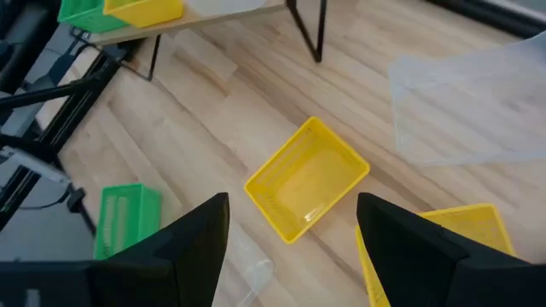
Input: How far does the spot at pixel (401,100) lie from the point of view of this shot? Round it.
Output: About 41 cm.
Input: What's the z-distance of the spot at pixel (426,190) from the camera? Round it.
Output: About 37 cm.
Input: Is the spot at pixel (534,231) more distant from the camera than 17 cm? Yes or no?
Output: Yes.
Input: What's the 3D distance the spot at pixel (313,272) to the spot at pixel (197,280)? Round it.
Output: About 37 cm.
